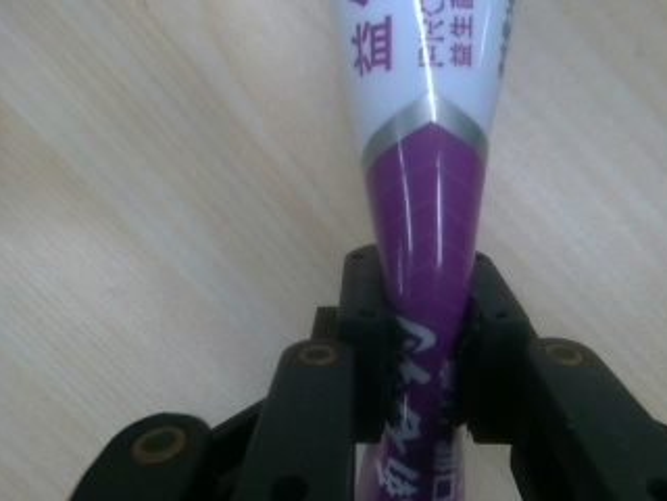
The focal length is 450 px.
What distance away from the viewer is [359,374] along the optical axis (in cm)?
7.6

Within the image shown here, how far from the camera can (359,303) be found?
0.256 ft

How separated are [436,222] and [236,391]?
94 millimetres

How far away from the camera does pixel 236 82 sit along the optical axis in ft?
0.425

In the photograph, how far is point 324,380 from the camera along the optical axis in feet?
0.210

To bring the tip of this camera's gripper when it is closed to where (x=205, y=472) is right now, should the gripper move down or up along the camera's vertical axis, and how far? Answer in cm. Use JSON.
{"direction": "down", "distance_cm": 2.1}

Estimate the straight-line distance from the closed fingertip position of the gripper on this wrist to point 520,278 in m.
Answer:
0.041

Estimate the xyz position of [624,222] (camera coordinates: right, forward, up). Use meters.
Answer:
(0.084, 0.124, 0.008)

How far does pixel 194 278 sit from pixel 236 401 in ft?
0.131

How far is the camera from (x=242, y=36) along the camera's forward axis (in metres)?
0.128

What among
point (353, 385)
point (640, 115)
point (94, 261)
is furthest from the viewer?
point (94, 261)

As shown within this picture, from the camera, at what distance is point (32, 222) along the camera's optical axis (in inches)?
5.53

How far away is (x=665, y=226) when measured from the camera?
4.85 inches

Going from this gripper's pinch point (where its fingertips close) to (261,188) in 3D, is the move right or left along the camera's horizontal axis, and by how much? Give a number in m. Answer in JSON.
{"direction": "left", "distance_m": 0.038}

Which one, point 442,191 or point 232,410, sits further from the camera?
point 232,410

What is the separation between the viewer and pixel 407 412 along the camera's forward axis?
0.080 meters

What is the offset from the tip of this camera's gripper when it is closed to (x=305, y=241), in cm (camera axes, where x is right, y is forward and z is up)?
(-2.6, 2.2, 0.9)

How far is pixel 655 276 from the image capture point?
0.125 m

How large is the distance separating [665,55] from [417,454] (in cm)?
12.4

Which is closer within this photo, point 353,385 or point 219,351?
point 353,385

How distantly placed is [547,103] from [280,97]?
0.075 meters

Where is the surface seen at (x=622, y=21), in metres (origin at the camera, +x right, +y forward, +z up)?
(0.079, 0.118, 0.063)

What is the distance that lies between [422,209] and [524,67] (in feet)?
0.243

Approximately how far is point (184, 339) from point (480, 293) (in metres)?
0.096

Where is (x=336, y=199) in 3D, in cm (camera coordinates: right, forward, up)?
(0.1, 13.1, 1.5)

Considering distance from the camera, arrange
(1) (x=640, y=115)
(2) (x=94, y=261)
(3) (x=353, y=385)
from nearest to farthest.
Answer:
(3) (x=353, y=385) < (1) (x=640, y=115) < (2) (x=94, y=261)

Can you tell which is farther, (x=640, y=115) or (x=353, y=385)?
(x=640, y=115)
